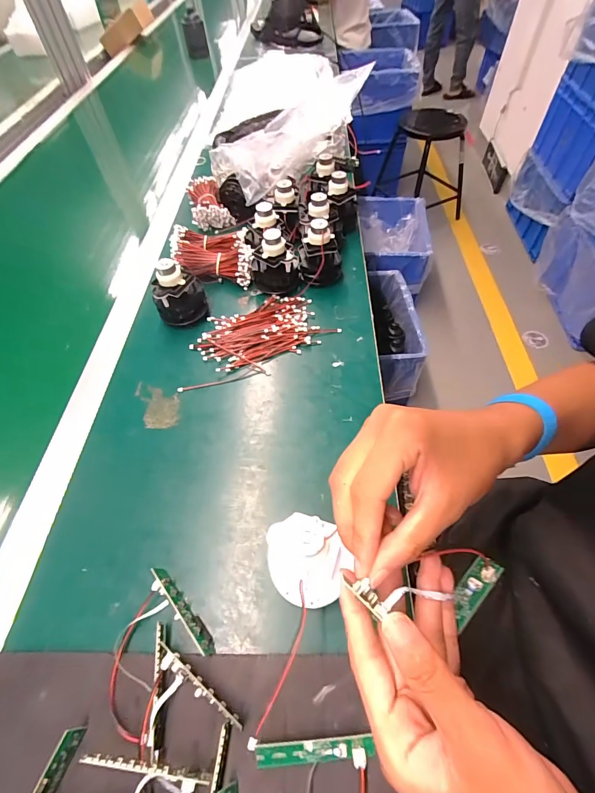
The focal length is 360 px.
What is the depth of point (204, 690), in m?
0.26
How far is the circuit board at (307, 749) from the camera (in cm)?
24.5
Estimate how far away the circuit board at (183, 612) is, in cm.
30.0
